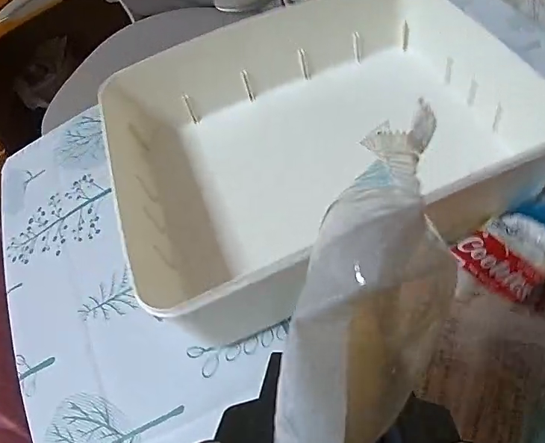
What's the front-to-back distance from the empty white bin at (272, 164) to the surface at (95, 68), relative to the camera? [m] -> The surface at (95, 68) is more remote from the camera than the empty white bin at (272, 164) by 0.479 meters.
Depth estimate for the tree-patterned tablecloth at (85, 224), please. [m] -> The z-distance from the camera to the tree-patterned tablecloth at (85, 224) is 0.396 meters.
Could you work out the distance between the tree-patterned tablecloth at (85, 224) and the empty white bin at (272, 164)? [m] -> The distance from the tree-patterned tablecloth at (85, 224) to the empty white bin at (272, 164) is 0.178 meters.
